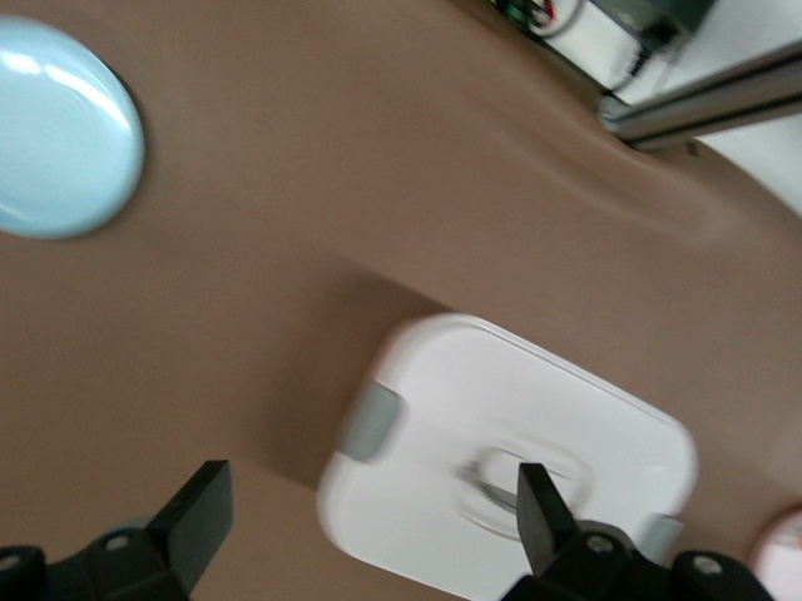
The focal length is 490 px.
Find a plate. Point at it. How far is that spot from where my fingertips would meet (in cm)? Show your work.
Where the fingertips would meet: at (374, 489), depth ≈ 16.4 cm
Plate: at (70, 128), depth ≈ 45.7 cm
Forward = object depth - fingertip depth = 45.7 - 16.4 = 29.3 cm
Right of the fingertips ≈ -30.7 cm
Down from the fingertips ≈ -23.1 cm
Total distance = √(forward² + right² + down²) = √(29.3² + (-30.7)² + (-23.1)²) = 48.3 cm
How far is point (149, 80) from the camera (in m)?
0.467
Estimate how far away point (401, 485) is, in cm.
41.2
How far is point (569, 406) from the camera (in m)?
0.431
